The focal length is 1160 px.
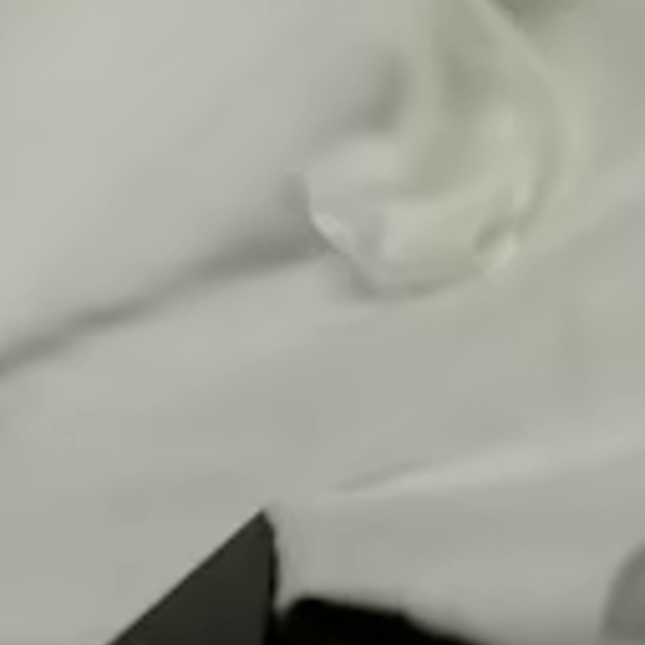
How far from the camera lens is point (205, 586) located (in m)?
0.16

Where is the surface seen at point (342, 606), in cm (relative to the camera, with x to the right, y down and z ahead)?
(0.3, 3.7, 15.3)

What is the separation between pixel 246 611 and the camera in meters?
0.15

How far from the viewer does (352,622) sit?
148mm

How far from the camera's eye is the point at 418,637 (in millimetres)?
144

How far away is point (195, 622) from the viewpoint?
147 millimetres

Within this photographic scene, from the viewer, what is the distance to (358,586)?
16.3cm

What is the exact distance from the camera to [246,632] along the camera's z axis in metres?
0.14

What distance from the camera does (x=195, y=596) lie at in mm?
155

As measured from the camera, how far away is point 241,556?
0.17 m
